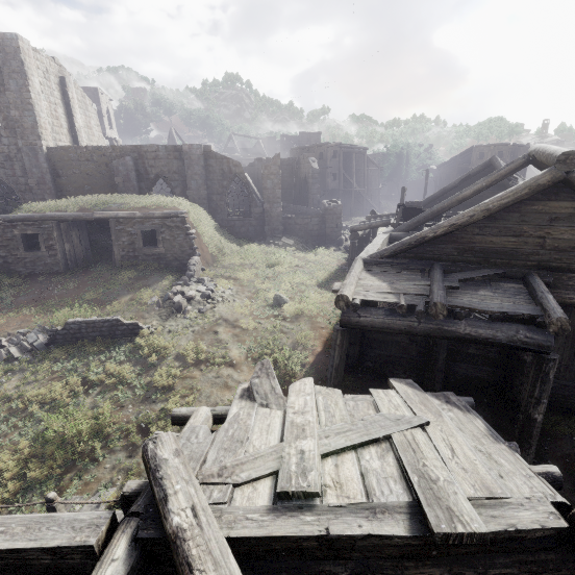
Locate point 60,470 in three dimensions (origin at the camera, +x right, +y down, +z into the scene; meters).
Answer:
(-5.42, 4.39, 8.01)

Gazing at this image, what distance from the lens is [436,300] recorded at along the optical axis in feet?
24.6

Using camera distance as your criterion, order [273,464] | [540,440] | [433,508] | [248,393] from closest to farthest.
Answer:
[433,508] < [273,464] < [248,393] < [540,440]

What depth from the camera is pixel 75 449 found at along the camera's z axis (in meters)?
8.54

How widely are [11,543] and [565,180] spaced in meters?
11.2

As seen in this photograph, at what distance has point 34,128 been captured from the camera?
21838mm

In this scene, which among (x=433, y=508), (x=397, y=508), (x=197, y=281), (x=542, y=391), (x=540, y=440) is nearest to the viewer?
(x=433, y=508)

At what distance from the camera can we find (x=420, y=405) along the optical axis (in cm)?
547

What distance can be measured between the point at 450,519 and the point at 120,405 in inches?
368

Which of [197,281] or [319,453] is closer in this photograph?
[319,453]

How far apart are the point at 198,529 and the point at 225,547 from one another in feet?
0.93

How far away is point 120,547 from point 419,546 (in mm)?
2926

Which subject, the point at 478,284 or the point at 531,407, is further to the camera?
the point at 478,284

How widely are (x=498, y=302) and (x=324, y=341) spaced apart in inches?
234

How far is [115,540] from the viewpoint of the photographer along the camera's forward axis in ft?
10.6

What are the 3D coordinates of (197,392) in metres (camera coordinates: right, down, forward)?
(-2.73, 3.20, 10.14)

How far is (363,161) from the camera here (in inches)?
1975

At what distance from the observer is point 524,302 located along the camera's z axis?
7.46 metres

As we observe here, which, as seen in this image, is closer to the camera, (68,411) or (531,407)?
(531,407)

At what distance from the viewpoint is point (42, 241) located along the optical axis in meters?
16.5

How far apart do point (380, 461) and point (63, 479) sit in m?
7.78

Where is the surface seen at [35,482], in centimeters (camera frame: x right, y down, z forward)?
(-576, 449, 767)

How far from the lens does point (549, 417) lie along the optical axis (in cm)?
864
